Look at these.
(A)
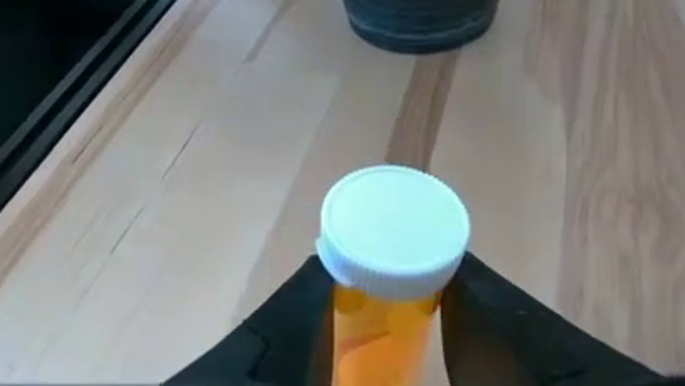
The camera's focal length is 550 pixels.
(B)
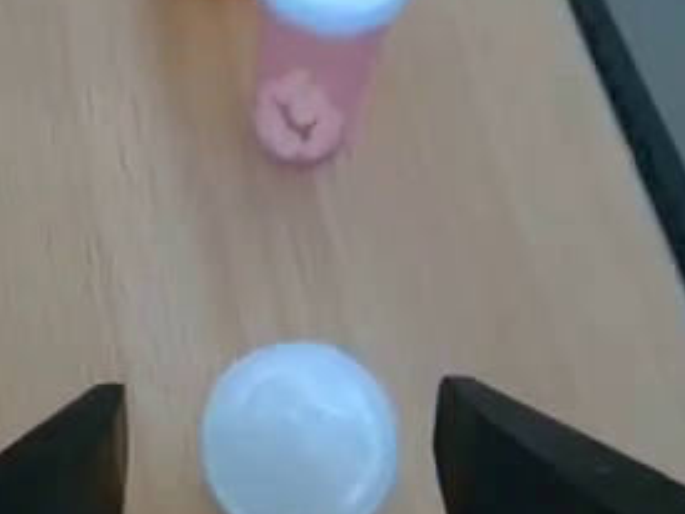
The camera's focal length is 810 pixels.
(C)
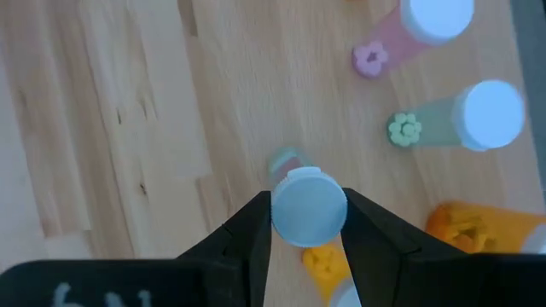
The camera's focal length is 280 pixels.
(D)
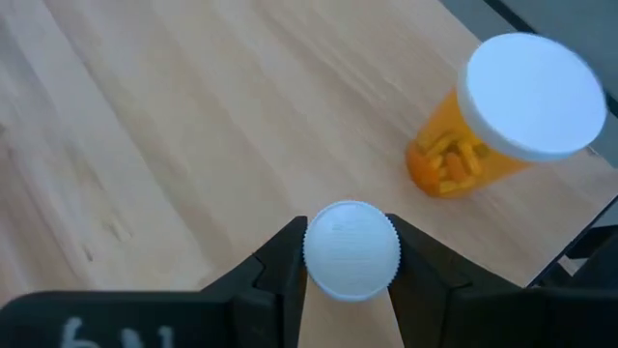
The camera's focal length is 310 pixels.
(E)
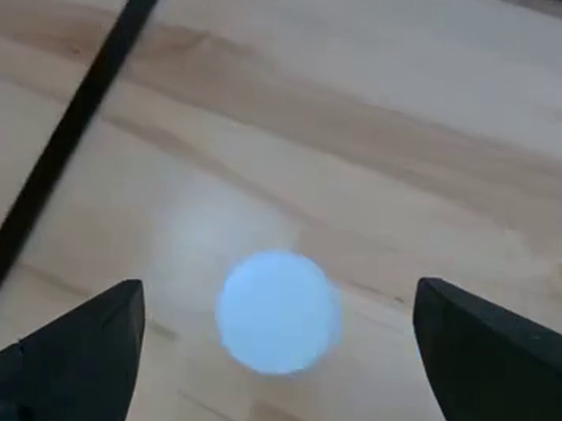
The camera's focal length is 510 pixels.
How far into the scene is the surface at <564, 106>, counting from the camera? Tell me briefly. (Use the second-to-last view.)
Estimated at 96 mm.
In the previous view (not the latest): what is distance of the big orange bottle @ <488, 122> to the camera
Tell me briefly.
Close to 94 mm.
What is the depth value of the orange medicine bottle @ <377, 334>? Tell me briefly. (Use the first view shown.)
Its depth is about 109 mm.
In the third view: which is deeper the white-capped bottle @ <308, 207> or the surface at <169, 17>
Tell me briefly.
I think the surface at <169, 17>.
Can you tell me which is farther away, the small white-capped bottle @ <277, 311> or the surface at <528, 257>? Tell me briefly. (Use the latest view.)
Probably the surface at <528, 257>.
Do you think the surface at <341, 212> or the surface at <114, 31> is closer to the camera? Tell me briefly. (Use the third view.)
The surface at <341, 212> is closer.
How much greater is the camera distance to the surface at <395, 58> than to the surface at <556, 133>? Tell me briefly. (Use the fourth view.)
My estimate is 85 mm.
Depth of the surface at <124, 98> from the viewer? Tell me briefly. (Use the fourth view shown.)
About 159 mm.
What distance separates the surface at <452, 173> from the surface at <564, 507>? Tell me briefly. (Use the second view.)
Around 113 mm.
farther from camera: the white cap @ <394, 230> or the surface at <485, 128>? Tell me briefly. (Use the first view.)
The surface at <485, 128>, by depth.
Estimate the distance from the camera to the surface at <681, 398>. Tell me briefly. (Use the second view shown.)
About 173 mm from the camera.
